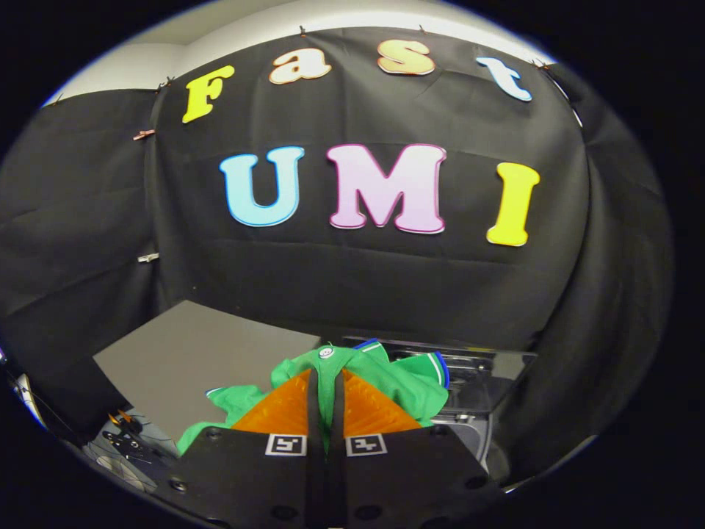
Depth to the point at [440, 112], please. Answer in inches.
approximately 23 inches

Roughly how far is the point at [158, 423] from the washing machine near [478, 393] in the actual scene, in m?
approximately 0.56 metres

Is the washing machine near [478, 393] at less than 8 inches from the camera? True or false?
false

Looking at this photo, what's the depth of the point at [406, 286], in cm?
approximately 82 centimetres

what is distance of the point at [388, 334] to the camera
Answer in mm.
approximately 908 millimetres

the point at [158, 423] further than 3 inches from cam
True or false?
true

